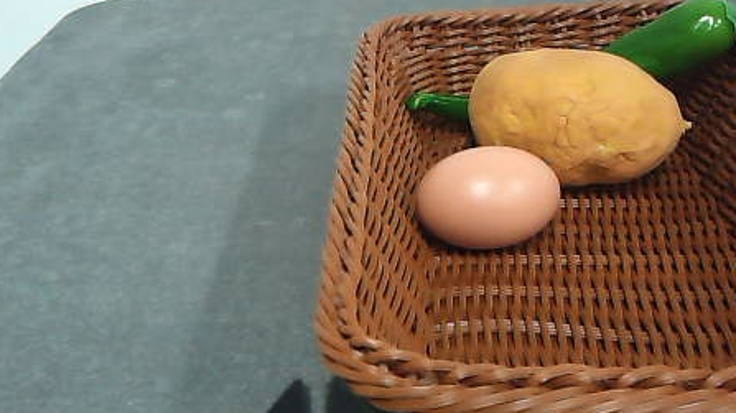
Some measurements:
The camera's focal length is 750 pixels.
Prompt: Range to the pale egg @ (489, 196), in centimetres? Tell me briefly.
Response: Roughly 30.1 cm.

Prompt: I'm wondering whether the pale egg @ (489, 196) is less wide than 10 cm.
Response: Yes.

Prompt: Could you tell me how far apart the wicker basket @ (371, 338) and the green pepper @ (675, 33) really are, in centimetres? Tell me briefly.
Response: Straight line: 25.1 cm.

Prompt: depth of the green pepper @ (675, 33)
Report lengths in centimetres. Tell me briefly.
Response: Approximately 36.2 cm.

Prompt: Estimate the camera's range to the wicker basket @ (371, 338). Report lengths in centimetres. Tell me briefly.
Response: Depth: 21.0 cm.

